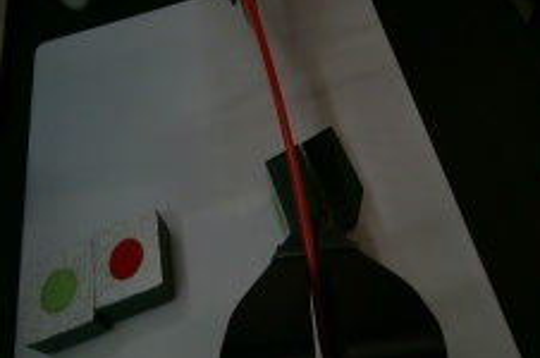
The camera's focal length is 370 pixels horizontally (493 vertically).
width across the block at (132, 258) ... 3.7 centimeters
